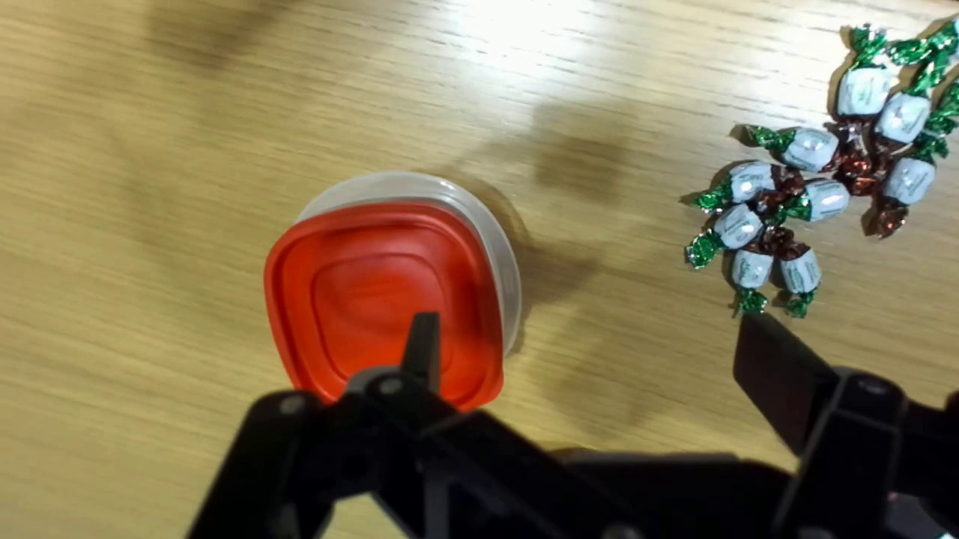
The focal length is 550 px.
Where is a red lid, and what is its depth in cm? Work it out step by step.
Location: (371, 299)
Edges: (268, 312), (497, 302)
Size in the image = √((497 − 268)² + (312 − 302)²) = 229 px
True size ≈ 11.6 cm
Depth = focal length × true size ÷ size in the image = 550 × 11.6 ÷ 229 = 27.9 cm
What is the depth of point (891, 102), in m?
0.276
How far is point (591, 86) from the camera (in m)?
0.300
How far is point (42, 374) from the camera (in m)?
0.415
